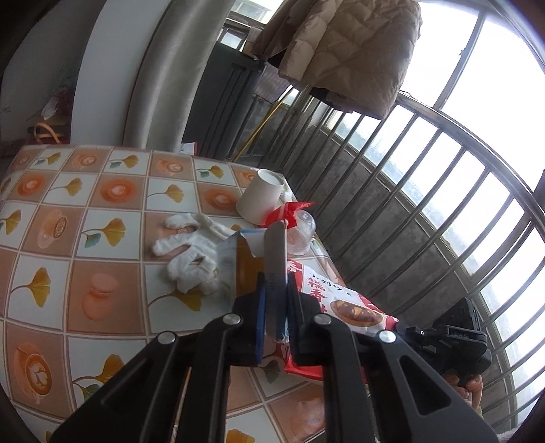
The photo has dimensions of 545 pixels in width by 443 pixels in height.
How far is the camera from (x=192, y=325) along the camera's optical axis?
200 millimetres

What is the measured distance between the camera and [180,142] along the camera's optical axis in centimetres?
77.2

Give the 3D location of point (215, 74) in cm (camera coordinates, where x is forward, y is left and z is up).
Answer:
(67.6, 23.4, 64.4)

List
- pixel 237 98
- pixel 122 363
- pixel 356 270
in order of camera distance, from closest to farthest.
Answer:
pixel 122 363 → pixel 237 98 → pixel 356 270

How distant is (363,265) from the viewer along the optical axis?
97.7cm

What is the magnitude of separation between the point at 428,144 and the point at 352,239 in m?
0.639

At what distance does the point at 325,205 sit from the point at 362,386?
122.9 centimetres

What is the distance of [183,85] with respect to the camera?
0.620 m

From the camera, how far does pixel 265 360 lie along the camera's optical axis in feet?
0.669

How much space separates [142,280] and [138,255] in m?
0.038

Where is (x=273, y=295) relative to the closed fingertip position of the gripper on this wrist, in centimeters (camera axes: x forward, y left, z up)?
(-2.5, -0.1, 0.0)

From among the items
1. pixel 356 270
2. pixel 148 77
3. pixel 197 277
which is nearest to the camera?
pixel 197 277

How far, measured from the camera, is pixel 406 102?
72.0 cm

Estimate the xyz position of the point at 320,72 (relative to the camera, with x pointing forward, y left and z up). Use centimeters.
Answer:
(66.2, -19.8, 63.5)

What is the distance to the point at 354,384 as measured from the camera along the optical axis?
0.044m

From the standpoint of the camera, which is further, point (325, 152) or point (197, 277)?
point (325, 152)

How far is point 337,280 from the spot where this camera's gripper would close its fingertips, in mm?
280

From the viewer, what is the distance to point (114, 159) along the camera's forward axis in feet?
1.033

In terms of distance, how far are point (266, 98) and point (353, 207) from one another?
86.7 cm

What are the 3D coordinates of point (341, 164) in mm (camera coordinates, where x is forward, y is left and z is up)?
(1154, -410, 385)

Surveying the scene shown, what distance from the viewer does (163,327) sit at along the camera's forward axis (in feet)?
0.594

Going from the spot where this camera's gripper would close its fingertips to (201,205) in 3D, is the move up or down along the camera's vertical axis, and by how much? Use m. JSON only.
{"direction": "up", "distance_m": 0.075}

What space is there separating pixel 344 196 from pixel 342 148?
0.918ft

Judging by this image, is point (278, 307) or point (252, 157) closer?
point (278, 307)

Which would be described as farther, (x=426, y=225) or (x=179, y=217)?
(x=426, y=225)

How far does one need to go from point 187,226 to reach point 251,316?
0.818ft

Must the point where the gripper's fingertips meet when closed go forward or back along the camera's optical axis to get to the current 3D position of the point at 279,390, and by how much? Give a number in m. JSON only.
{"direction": "forward", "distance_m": 0.051}
